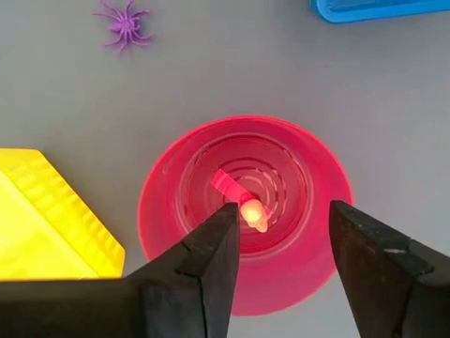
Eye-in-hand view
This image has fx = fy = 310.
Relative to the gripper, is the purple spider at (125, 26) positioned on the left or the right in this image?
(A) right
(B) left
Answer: (B) left
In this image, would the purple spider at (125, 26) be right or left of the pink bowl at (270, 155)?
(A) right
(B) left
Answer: (B) left
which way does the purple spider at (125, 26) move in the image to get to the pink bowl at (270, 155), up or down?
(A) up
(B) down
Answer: (B) down
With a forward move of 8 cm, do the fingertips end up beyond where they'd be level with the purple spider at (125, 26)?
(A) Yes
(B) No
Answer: (B) No
